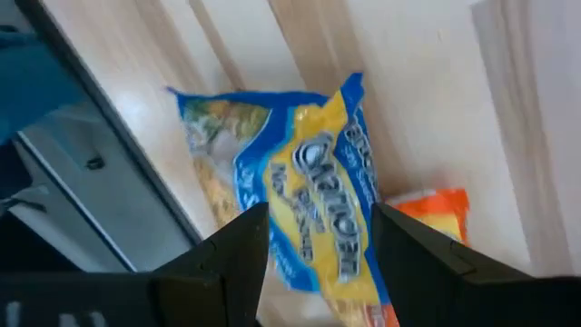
### If x increases rightward in the image, is the image x of the orange packet near <431, 213> minus the image x of the blue-and-yellow noodle packet near <309, 209> negative or positive?
positive

### If the camera image were flipped horizontally, on which side of the orange packet near <431, 213> would the blue-and-yellow noodle packet near <309, 209> appear, right or left?
right

